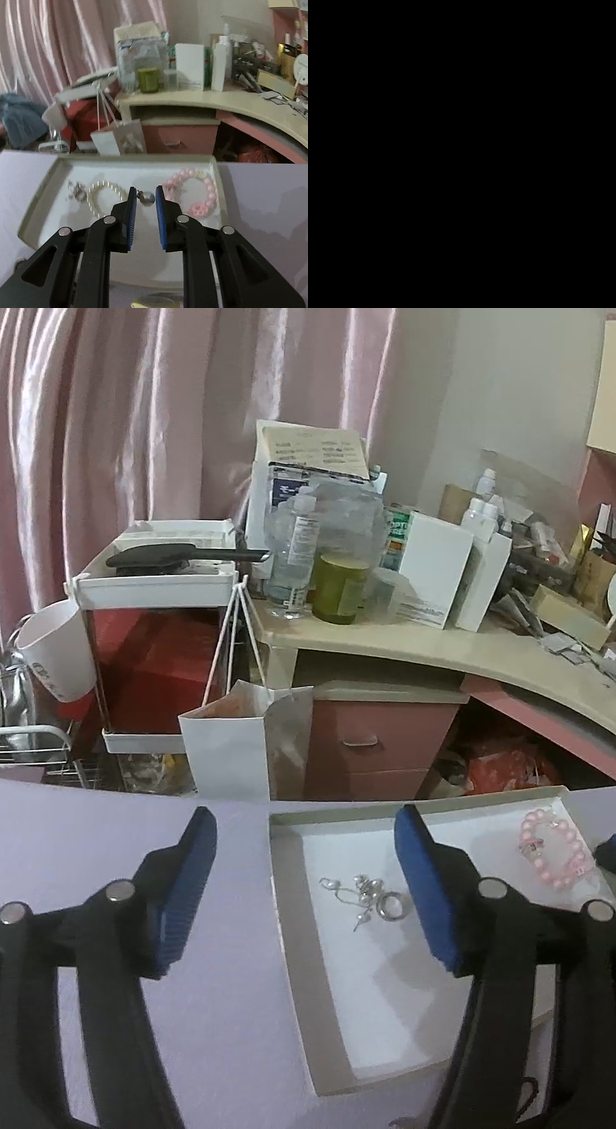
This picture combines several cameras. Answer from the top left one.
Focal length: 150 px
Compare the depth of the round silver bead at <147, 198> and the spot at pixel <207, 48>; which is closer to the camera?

The round silver bead at <147, 198>, I think.

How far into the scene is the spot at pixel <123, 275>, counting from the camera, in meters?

That's 0.131 m.

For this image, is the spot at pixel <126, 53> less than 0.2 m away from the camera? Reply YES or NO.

NO.

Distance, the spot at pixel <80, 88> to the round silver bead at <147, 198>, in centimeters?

That's roughly 49.6 cm.

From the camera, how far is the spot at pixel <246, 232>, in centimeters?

Estimated at 15.2 cm.

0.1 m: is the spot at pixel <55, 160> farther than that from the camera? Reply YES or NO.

YES.

